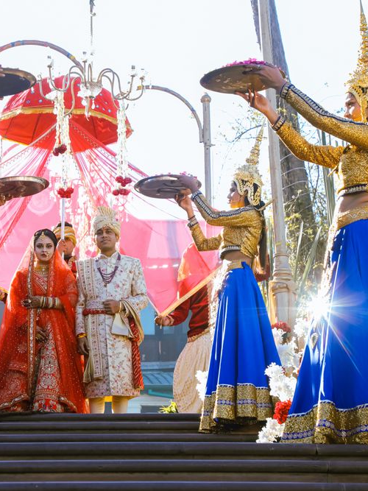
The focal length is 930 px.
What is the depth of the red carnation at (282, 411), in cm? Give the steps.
Edge pixels: (288, 399), (280, 424)
True span: about 15.8 cm
Span in pixels = sqrt((288 - 280)^2 + (424 - 399)^2) = 26 px
Distance = focal length * true span / span in pixels = 930 * 15.8 / 26 = 565.2 cm
